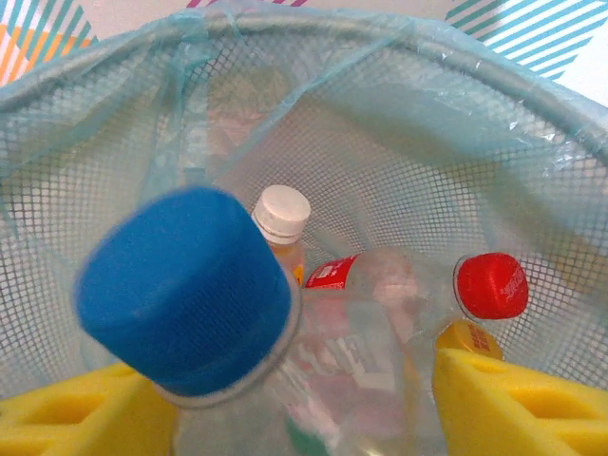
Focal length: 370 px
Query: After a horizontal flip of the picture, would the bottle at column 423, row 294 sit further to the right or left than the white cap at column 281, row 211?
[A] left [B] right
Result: [A]
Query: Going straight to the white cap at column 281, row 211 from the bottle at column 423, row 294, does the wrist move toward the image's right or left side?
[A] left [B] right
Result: [A]
